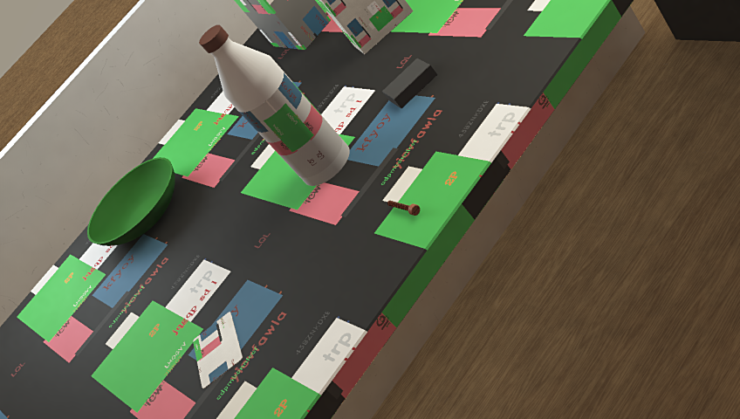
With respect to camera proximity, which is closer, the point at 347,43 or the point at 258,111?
the point at 258,111

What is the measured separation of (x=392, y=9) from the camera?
1.313m

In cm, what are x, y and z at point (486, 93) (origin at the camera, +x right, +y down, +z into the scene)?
(12.7, -12.6, 109.7)

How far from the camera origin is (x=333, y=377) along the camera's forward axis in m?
0.940

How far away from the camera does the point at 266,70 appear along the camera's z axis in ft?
3.596

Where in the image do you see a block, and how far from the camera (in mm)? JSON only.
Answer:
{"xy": [409, 83], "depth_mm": 1174}

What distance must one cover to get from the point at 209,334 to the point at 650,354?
0.906 meters

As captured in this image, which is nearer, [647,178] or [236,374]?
[236,374]

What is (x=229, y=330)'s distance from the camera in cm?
108.9

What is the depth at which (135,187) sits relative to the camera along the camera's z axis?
1434 mm

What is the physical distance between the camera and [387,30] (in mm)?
1323

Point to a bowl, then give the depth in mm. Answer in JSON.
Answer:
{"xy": [133, 203], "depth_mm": 1428}

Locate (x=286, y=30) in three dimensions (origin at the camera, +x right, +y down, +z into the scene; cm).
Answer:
(-11.8, -25.4, 142.9)

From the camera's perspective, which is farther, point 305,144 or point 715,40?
point 715,40

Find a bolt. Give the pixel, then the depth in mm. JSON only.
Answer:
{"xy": [410, 209], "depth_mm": 1021}

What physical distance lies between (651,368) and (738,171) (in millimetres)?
437

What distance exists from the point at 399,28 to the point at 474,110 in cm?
27.3

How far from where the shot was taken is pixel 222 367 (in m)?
1.052

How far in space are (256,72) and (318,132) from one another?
0.341 ft

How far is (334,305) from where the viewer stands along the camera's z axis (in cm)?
100.9

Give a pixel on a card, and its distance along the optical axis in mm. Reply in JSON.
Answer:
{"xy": [216, 350], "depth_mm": 1077}
